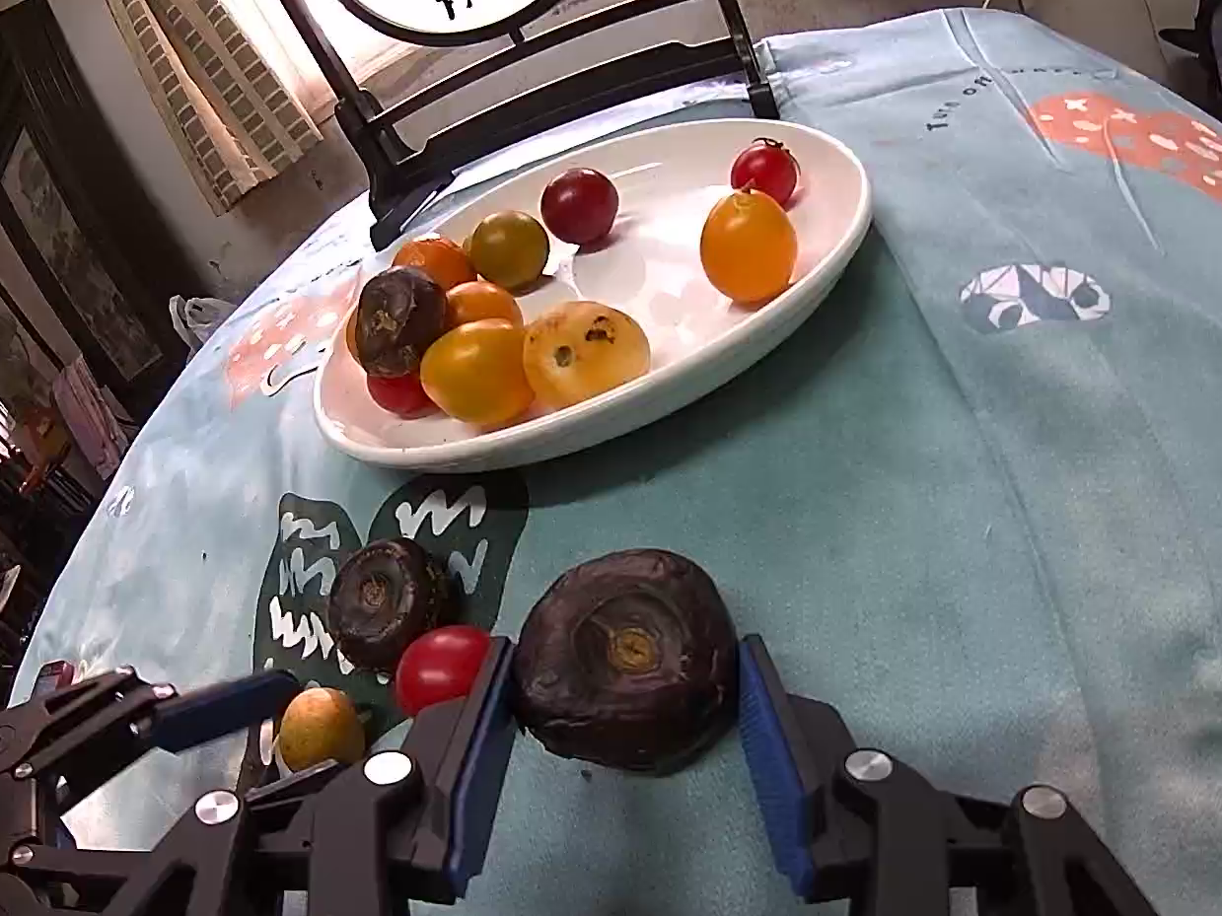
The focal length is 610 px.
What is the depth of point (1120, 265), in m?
0.140
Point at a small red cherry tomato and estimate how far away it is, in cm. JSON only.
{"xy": [767, 169], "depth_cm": 23.0}
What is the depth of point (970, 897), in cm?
8.1
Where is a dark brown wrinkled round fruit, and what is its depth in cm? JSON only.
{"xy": [625, 663], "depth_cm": 11.0}
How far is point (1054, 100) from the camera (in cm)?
22.5
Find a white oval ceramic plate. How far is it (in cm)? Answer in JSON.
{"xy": [669, 173], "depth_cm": 29.4}
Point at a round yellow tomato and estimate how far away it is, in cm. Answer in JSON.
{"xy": [746, 240], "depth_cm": 18.6}
